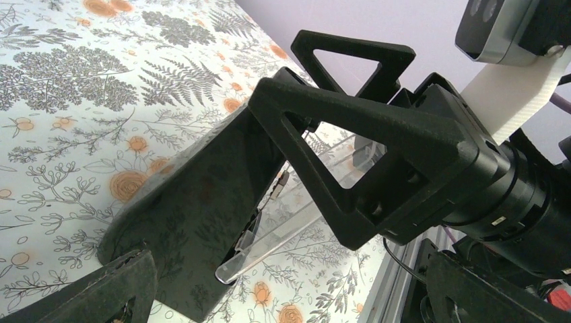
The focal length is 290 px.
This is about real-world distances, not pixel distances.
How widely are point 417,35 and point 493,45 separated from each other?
1.813ft

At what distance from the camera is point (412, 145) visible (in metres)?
0.098

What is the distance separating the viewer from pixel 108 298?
7.2 centimetres

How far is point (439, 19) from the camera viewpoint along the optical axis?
1.881 feet

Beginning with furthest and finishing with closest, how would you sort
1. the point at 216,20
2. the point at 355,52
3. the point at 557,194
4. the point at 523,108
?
the point at 216,20 → the point at 355,52 → the point at 557,194 → the point at 523,108

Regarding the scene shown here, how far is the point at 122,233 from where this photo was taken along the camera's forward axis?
180mm

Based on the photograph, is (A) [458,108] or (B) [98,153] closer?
(A) [458,108]

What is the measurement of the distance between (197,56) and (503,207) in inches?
18.24

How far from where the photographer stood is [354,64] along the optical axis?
0.677 m

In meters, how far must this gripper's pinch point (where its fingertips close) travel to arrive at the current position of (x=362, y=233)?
0.040

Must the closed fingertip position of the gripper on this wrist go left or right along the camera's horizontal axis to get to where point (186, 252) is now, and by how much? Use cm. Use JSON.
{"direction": "left", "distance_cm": 6.6}

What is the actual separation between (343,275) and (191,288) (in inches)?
8.60

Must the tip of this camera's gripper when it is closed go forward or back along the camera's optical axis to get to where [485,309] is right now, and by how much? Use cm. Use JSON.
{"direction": "back", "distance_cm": 2.9}

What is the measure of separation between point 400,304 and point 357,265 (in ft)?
0.261

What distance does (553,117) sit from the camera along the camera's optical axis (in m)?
0.537

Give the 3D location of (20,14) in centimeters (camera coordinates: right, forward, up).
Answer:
(-30.3, 33.0, 16.7)

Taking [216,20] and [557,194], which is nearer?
[557,194]

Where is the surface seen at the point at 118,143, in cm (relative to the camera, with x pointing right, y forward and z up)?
(-17.4, 30.0, 1.8)

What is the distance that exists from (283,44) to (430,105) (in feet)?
2.212

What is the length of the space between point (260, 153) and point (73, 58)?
31.9cm

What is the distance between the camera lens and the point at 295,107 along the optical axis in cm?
11.3

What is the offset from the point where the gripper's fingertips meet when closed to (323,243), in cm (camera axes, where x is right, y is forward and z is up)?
(4.6, 28.5, -7.3)

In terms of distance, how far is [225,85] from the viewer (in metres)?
0.473

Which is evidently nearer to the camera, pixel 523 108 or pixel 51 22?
pixel 523 108

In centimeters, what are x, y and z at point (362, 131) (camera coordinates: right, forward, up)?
(2.7, 10.5, 1.0)

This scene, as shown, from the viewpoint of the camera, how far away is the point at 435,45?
23.24 inches

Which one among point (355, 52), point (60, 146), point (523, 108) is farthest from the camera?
point (60, 146)
